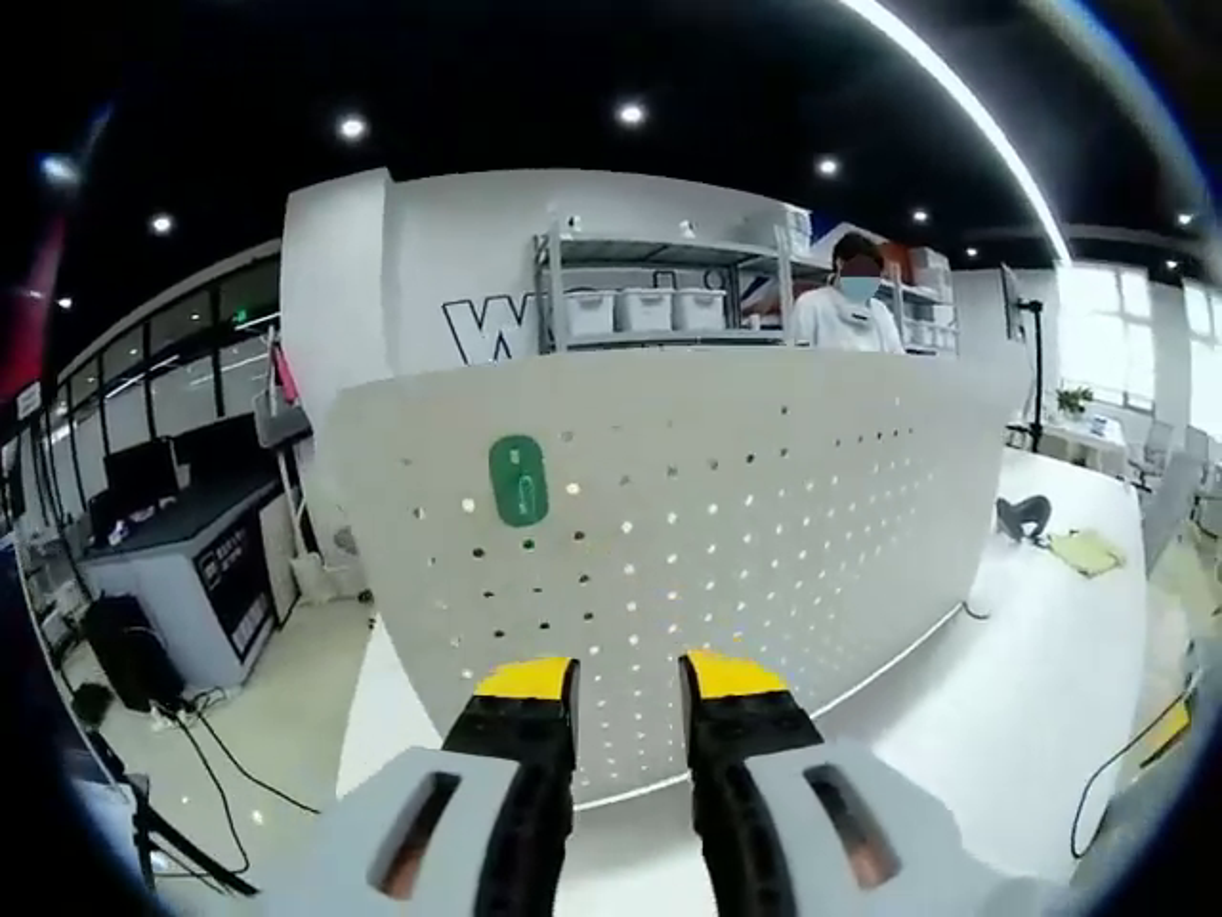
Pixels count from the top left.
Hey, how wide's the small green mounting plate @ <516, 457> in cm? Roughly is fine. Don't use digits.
Three centimetres.

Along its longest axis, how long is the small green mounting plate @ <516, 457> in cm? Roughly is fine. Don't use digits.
Four centimetres.

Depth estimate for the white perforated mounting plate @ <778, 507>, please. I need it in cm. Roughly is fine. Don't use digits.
Twenty-four centimetres.

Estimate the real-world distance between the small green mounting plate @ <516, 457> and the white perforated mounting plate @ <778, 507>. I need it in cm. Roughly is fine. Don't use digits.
Sixteen centimetres.

